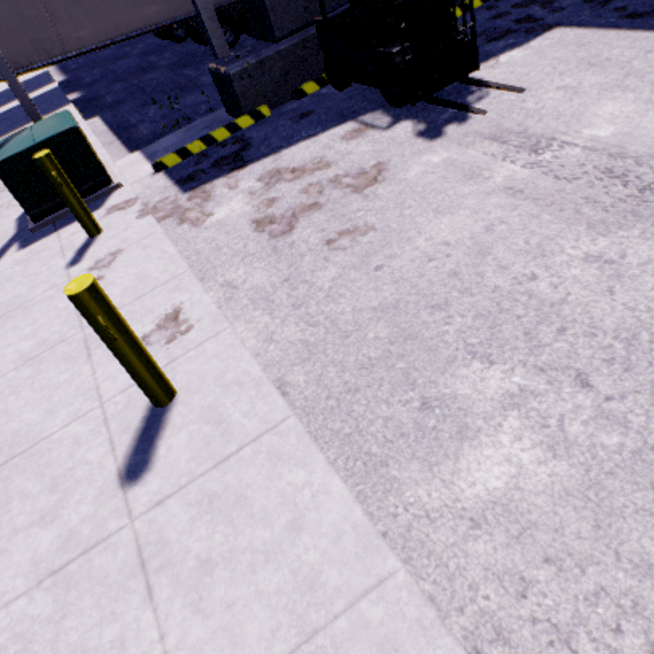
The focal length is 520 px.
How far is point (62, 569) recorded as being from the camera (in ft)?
10.6

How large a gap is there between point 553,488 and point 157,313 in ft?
12.1

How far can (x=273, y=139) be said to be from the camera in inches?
306

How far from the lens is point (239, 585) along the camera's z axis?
9.36 ft

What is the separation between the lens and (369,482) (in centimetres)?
324

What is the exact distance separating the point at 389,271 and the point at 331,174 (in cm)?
226

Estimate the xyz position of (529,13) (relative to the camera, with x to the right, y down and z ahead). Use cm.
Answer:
(335, -523, 845)

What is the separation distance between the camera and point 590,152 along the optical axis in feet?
16.7

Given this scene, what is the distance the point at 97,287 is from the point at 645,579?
11.1 ft

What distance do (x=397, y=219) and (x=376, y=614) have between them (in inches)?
143

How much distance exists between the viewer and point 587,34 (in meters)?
7.14

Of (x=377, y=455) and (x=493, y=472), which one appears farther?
(x=377, y=455)

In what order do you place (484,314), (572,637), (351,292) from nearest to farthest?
1. (572,637)
2. (484,314)
3. (351,292)

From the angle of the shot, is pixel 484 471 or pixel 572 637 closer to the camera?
pixel 572 637

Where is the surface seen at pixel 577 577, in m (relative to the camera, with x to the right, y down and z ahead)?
(1.19, 1.19, 2.58)

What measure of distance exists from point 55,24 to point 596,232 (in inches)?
624

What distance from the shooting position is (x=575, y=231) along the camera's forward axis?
14.2 ft

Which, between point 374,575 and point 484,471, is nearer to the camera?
point 374,575

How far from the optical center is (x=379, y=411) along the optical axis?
11.8ft

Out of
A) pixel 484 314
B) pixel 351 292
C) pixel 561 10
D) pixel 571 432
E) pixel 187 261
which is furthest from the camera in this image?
pixel 561 10

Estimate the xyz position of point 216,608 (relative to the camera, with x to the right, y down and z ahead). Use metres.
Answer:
(-0.59, 1.48, 2.80)

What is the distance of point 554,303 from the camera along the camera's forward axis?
3.83 meters

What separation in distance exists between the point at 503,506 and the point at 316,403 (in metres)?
1.43
